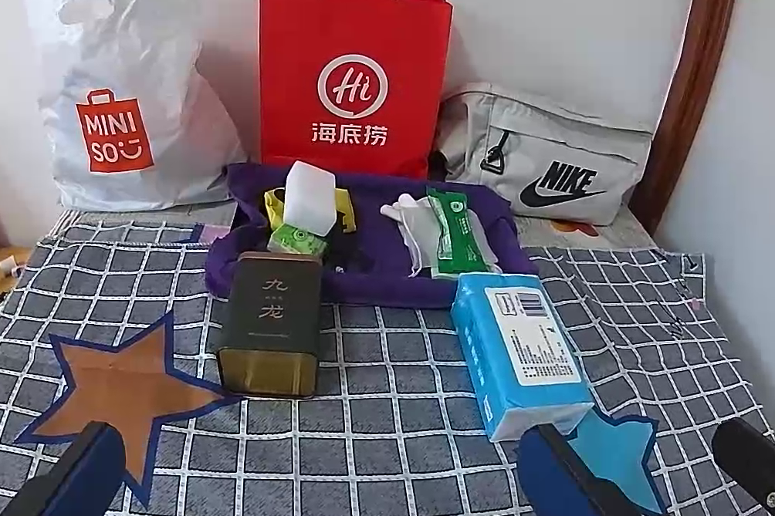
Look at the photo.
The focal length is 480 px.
Q1. depth from camera for the brown star near (129, 388)
Answer in inches.
A1. 15.2 inches

Q2. depth from camera for the white sponge near (309, 207)
Answer in inches.
A2. 19.2 inches

Q3. depth from camera for the white plastic bag near (142, 133)
Answer in inches.
A3. 18.8 inches

Q4. depth from camera for the green wipes packet near (459, 252)
Answer in inches.
A4. 19.6 inches

Q5. I'm wondering whether the white sponge near (309, 207) is less wide than 1 inch.
A5. No

